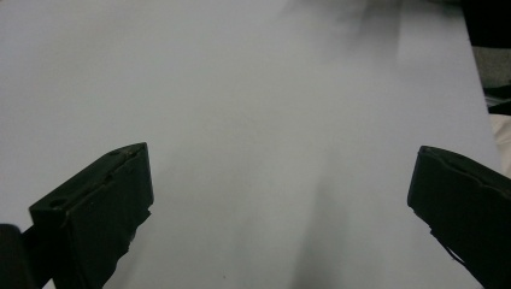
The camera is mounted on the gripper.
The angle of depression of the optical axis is 53°.
